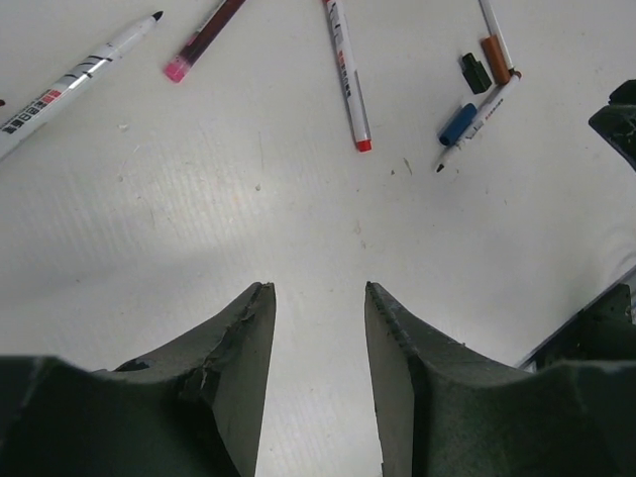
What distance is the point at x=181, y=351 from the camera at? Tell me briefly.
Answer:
The range from the camera to the point at x=181, y=351 is 0.081 meters.
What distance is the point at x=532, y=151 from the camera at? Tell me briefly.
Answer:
The range from the camera to the point at x=532, y=151 is 0.390 meters.
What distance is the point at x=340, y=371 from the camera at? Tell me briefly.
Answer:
The range from the camera to the point at x=340, y=371 is 0.293 meters.
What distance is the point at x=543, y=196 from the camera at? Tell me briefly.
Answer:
The range from the camera to the point at x=543, y=196 is 0.406 meters.
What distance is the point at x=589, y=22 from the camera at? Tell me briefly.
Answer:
The range from the camera to the point at x=589, y=22 is 0.423 meters.
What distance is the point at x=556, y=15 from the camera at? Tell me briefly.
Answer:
The range from the camera to the point at x=556, y=15 is 0.393 meters.
